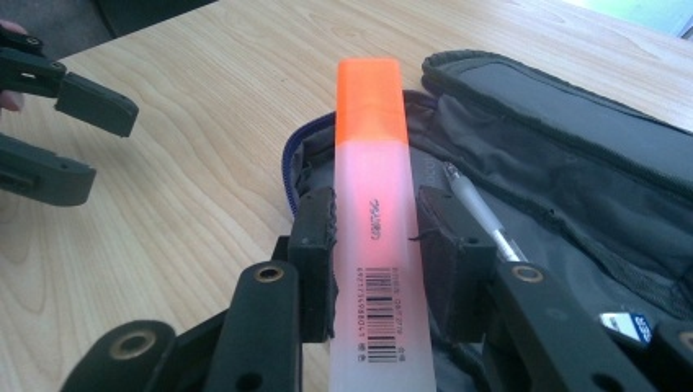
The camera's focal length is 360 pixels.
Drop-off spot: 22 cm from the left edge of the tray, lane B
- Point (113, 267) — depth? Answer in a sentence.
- The camera is 19.6 cm from point (113, 267).
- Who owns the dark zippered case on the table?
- I can't tell from the photo who owns the case.
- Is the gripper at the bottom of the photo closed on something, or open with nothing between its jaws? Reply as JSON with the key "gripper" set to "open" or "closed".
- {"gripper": "closed"}
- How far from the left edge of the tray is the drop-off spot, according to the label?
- The label puts the drop-off spot 22 cm from the left edge of the tray.
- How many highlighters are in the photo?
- There is one highlighter.
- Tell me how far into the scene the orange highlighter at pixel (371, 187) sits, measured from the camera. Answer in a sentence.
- That's 9.6 cm.
